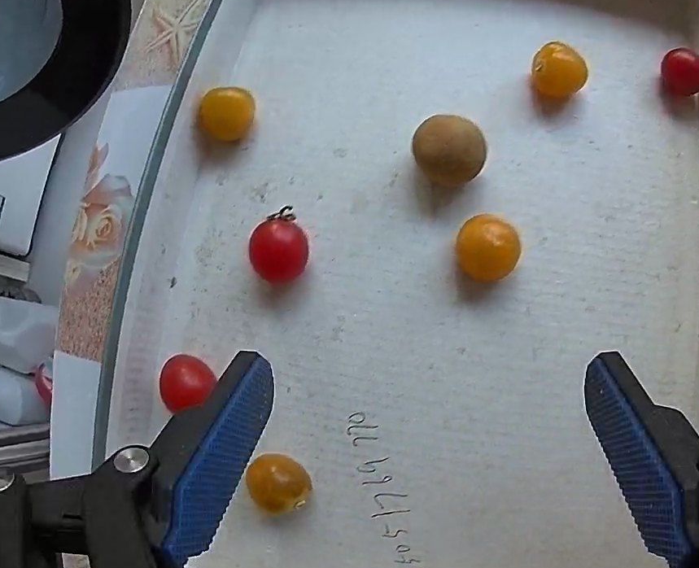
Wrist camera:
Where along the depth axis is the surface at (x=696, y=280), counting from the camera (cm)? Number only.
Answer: 15.3
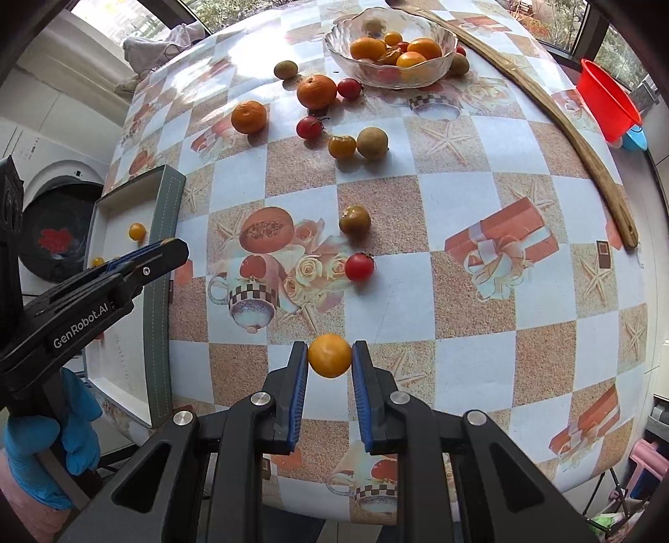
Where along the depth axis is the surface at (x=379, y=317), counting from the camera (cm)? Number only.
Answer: 18.0
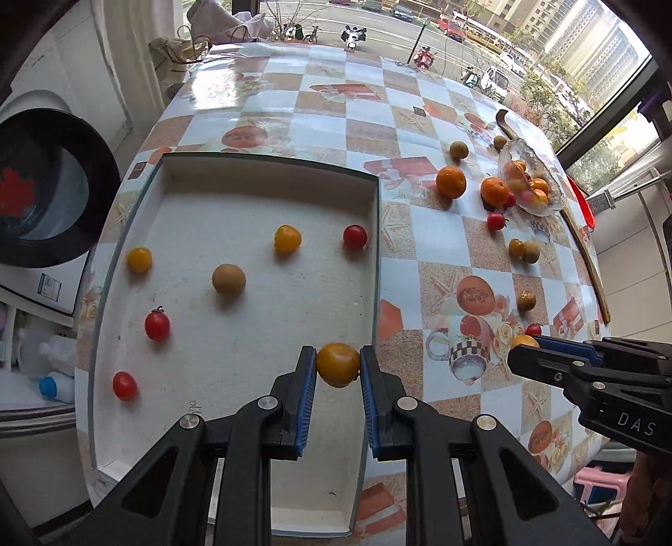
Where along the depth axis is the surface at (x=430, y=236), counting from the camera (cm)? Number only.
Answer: 24.1
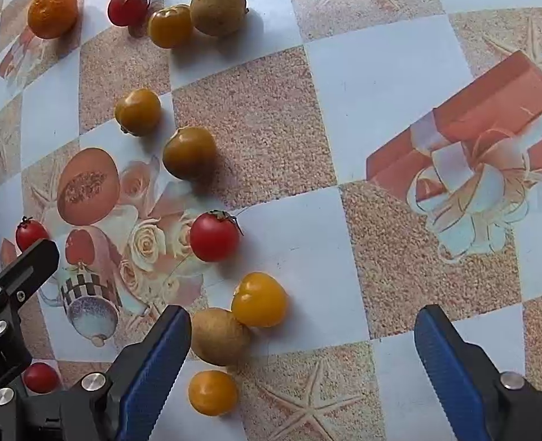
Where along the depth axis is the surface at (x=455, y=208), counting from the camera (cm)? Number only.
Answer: 11.8
